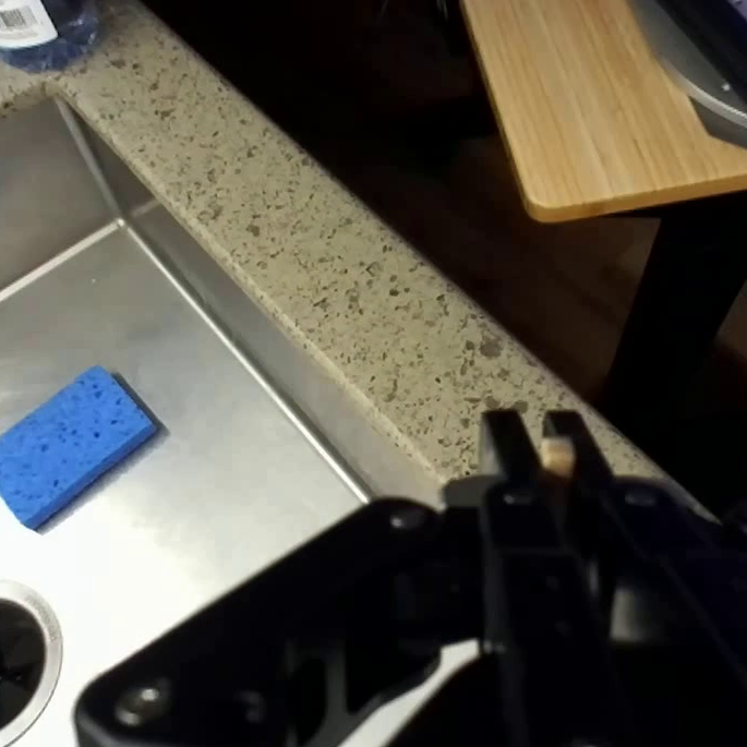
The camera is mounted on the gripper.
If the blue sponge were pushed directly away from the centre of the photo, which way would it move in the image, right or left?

Left

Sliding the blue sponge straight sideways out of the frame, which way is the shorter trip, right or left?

Left

